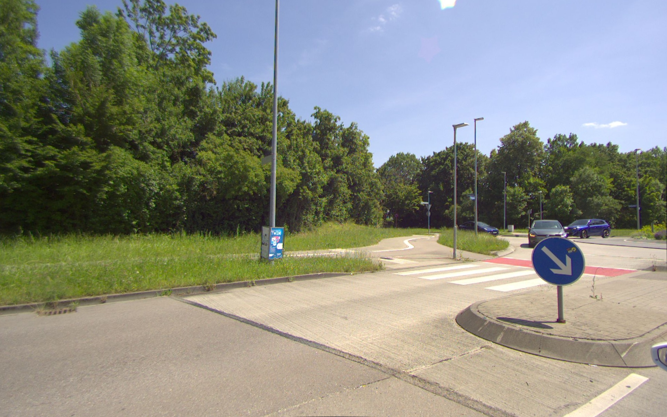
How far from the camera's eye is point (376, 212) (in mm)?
35173

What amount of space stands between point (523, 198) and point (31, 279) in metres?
60.6

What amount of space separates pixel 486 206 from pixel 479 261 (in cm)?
5443

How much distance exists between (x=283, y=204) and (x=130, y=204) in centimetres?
844

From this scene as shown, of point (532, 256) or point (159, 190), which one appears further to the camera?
point (159, 190)

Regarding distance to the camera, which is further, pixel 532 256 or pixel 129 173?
pixel 129 173

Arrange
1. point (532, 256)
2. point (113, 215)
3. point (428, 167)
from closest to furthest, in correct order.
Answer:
point (532, 256) → point (113, 215) → point (428, 167)

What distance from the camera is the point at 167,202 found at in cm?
1690

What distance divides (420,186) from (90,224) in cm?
7028

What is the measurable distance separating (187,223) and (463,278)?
47.5 ft

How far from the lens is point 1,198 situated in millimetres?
13638

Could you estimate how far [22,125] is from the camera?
12339mm

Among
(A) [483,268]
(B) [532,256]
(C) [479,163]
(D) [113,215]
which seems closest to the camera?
(B) [532,256]

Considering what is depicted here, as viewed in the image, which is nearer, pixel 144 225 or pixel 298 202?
pixel 144 225

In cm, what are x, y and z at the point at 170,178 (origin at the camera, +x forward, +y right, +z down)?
(1807, -874, -167)

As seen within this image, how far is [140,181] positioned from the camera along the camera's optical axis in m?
16.2

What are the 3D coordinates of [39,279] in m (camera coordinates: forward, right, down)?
(6.77, -5.87, 1.30)

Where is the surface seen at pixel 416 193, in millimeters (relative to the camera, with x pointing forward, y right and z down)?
(78009, 18283, -3956)

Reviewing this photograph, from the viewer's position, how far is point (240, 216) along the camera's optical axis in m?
19.4

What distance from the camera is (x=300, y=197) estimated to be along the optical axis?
2023 cm

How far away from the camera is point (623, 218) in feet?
192

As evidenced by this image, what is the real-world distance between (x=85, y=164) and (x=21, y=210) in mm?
3236

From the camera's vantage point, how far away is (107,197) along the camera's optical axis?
15359 mm
